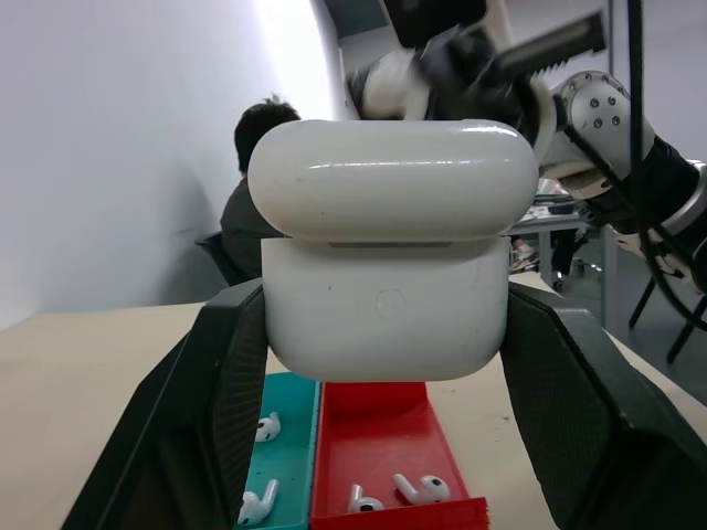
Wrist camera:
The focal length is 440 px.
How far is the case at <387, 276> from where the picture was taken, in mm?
84 millimetres

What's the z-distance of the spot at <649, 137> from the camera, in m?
0.260 metres

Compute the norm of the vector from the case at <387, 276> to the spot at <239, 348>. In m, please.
0.030 metres

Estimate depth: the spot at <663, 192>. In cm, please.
27.2 centimetres

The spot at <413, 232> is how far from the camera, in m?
0.078 metres

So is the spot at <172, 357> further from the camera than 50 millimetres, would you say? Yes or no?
yes

